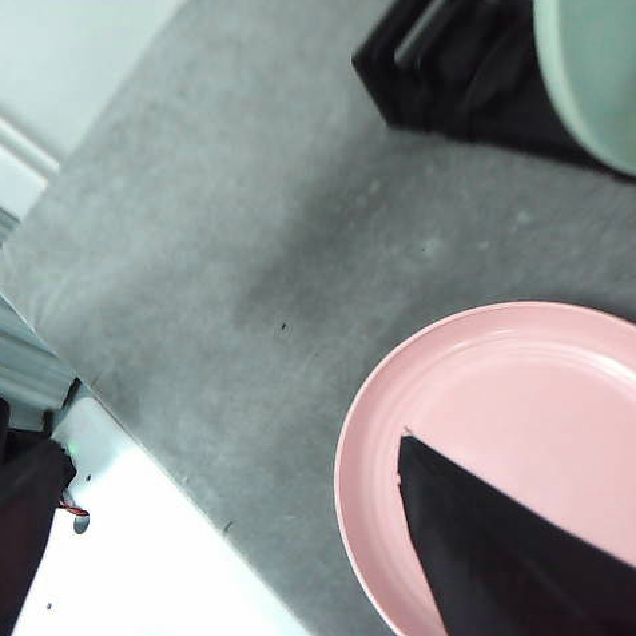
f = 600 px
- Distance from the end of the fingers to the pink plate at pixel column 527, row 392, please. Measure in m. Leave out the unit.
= 0.287
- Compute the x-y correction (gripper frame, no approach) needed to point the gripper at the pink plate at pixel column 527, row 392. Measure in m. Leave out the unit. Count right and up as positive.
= [0.172, -0.098]
